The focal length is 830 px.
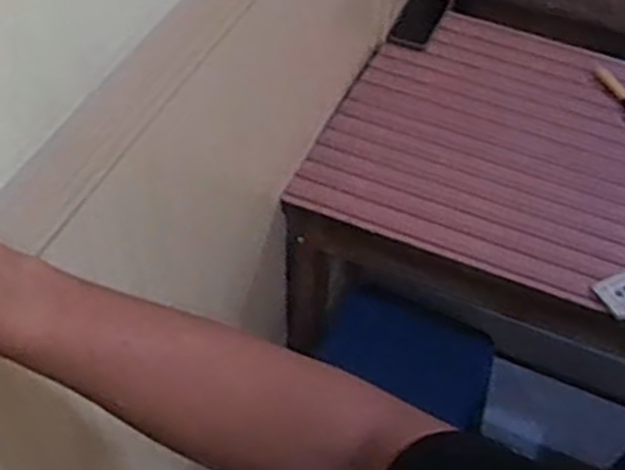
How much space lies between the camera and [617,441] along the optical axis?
175.8cm

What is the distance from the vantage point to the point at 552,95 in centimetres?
146.6

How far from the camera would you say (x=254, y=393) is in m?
0.457

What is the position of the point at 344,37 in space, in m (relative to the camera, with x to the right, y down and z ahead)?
(0.055, -0.334, 1.412)

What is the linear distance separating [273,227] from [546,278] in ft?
1.371

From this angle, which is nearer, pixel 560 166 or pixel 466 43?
pixel 560 166

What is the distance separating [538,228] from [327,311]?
1.499 feet

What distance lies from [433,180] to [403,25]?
388mm

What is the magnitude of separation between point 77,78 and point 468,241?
0.700 metres

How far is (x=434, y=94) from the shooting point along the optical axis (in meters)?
1.475

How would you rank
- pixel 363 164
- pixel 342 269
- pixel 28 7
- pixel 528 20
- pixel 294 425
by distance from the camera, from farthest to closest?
pixel 528 20, pixel 342 269, pixel 363 164, pixel 28 7, pixel 294 425

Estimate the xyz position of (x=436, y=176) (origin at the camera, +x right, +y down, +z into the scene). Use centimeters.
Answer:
(19.9, -9.4, 133.2)

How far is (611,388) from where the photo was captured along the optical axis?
1.693 metres

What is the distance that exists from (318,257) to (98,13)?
2.465 feet

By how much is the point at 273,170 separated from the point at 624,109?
65.2 cm

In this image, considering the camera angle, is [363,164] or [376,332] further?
[376,332]

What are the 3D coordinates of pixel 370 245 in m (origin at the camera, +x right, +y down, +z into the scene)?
(0.089, 0.016, 1.280)

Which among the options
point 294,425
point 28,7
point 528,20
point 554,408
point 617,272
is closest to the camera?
point 294,425

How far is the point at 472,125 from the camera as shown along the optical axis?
55.96 inches

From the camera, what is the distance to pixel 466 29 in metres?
1.595

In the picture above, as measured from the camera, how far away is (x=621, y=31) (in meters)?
2.158

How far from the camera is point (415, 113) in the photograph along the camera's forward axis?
144.3 cm

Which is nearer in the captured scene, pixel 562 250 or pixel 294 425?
pixel 294 425
